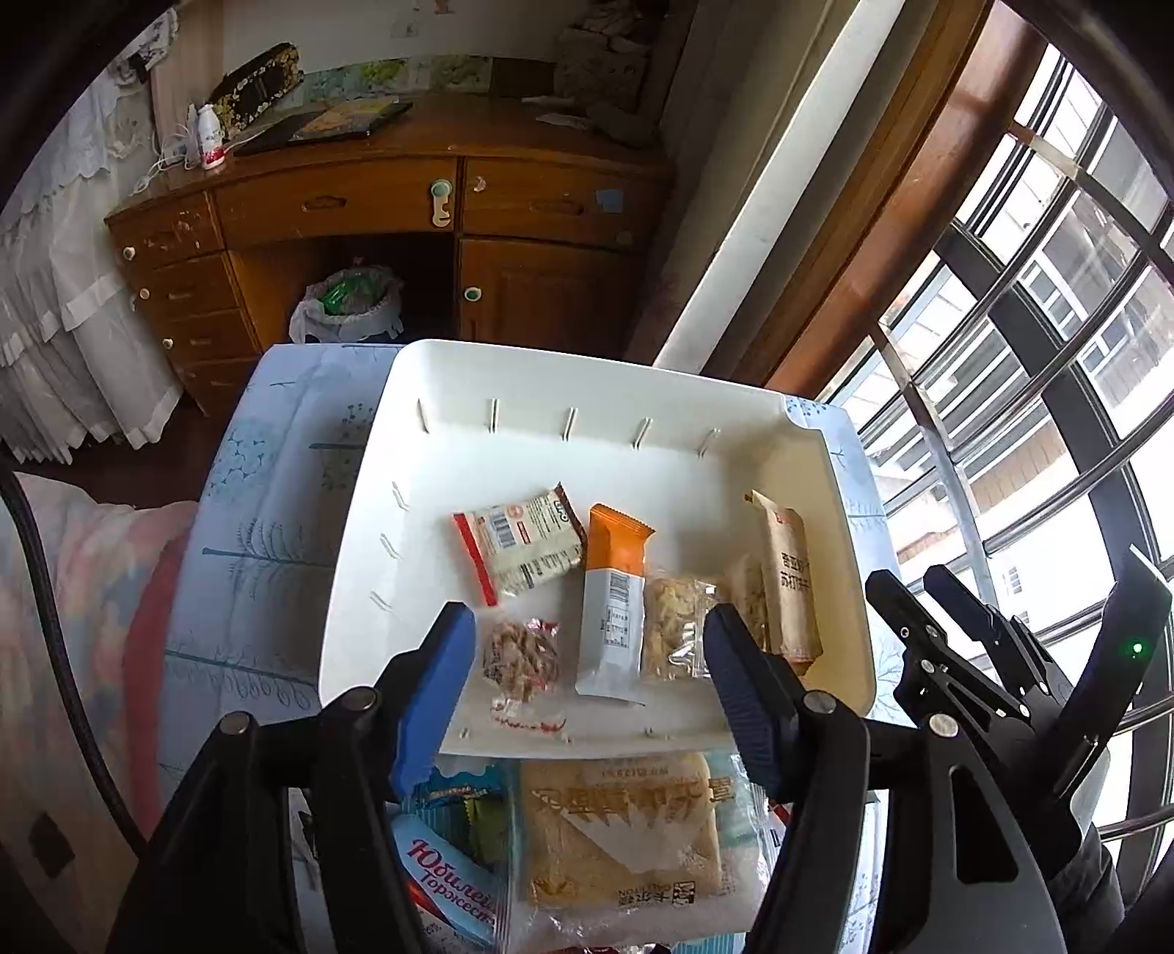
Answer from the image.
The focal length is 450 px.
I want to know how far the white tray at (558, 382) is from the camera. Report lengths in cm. about 31.2 centimetres
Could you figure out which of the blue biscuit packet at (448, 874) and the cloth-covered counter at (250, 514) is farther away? the cloth-covered counter
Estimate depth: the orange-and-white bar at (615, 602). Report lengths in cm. about 27.7 centimetres
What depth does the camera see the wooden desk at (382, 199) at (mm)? about 577 millimetres
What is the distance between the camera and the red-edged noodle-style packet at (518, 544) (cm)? about 30.1 centimetres
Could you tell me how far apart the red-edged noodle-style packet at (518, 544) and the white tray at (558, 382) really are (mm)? about 116 millimetres
